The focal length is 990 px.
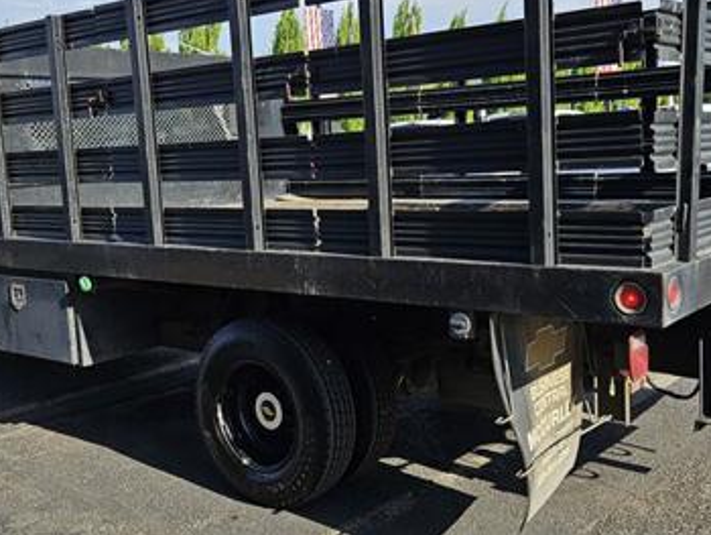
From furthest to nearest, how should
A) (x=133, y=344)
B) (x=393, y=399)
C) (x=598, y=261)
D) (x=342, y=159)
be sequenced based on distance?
(x=133, y=344) → (x=393, y=399) → (x=342, y=159) → (x=598, y=261)

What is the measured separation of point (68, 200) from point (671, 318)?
2984 mm

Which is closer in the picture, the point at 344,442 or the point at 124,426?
the point at 344,442

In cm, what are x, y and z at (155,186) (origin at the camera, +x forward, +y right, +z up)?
(437, -88, 36)

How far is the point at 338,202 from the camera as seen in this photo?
17.3 ft

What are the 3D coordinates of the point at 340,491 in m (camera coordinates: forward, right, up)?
(4.61, -0.07, -1.03)

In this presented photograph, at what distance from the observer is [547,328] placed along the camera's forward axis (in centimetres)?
368

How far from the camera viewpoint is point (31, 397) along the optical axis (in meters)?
6.65

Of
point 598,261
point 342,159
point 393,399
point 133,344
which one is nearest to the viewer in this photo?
point 598,261

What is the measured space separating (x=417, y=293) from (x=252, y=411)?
1.40 m

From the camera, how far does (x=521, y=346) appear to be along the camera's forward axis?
11.5 ft

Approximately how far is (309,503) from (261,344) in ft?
2.49

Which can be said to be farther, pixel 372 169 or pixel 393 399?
pixel 393 399

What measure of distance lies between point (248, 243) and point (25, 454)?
2.26m

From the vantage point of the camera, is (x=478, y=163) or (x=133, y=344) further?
(x=133, y=344)

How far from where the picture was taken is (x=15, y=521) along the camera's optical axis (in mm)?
4519

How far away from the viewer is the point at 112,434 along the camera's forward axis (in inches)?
226

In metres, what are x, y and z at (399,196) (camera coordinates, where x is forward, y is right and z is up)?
(3.68, 0.16, 0.27)

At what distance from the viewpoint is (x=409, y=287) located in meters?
3.53

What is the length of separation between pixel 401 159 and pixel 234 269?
97cm

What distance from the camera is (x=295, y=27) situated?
5660 mm

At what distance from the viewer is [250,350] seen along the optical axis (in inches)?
171

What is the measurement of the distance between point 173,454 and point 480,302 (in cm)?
256
